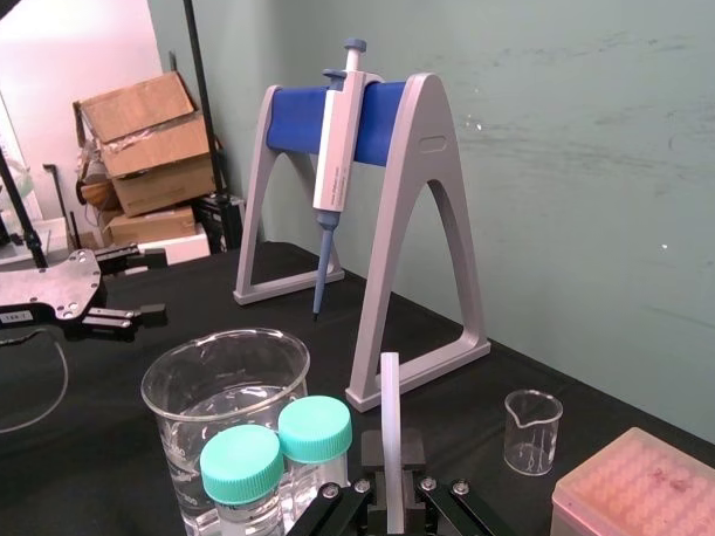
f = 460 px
What is the depth value of point column 9, row 155 in centimeters? Answer in a sentence.
Answer:
That's 232.5cm.
How far away does the rod located at column 390, row 414 sit from the point where this was shot in centimeters? Tell me briefly.
Answer:
Looks like 16.2cm.
Roughly how far is point column 54, row 47 from point column 95, row 437 in the actual scene in centimeters? Tell me briefly.
Answer:
Somewhere around 259.2cm.
Order point column 565, row 516 and point column 212, row 94 by distance to the camera: which is closest? Answer in a sentence.
Answer:
I'd say point column 565, row 516.
Roughly how far is point column 565, row 516 from the rod located at column 390, row 414 in the actual scene in centimeters? Tell me briefly.
Answer:
~16.3cm
